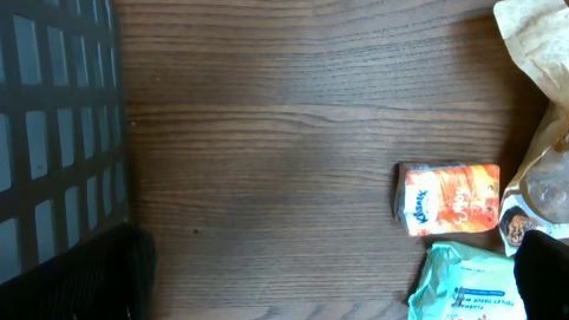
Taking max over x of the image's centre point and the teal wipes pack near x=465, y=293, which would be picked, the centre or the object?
the object
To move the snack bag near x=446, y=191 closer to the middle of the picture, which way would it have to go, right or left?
left
